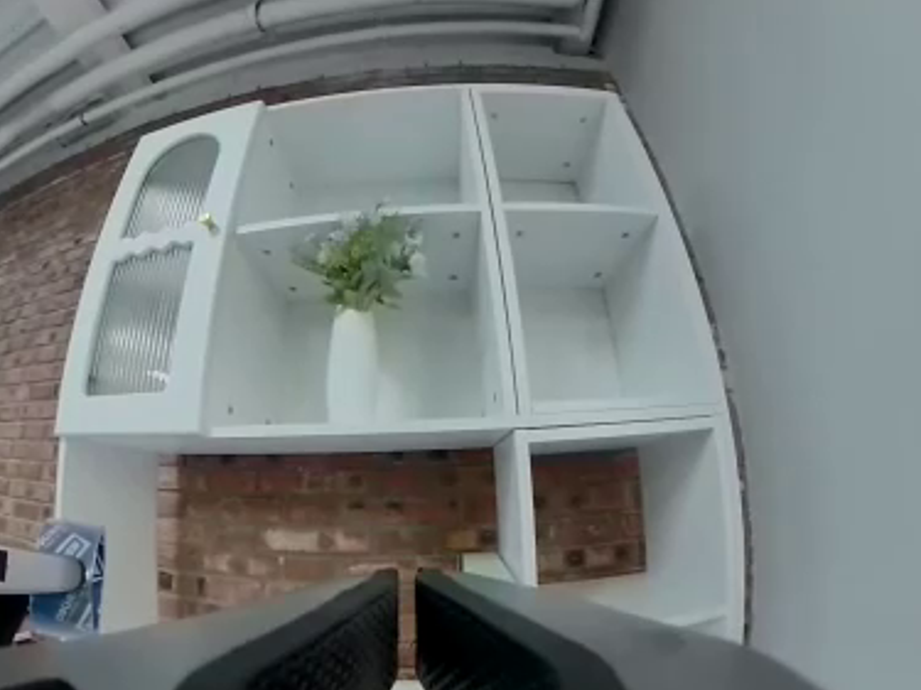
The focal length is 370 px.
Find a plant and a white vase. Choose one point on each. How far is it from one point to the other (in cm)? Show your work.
Plant: at (367, 256), depth: about 50.9 cm
White vase: at (349, 357), depth: about 53.3 cm
Difference in the image plane: about 14.5 cm
Depth difference = 53.3 - 50.9 = 2.4 cm
Distance = sqrt(difference in the image plane^2 + depth difference^2) = sqrt(14.5^2 + 2.4^2) = 14.7 cm
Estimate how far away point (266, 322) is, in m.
0.674
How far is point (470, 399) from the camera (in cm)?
69.8
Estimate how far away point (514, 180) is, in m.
0.821
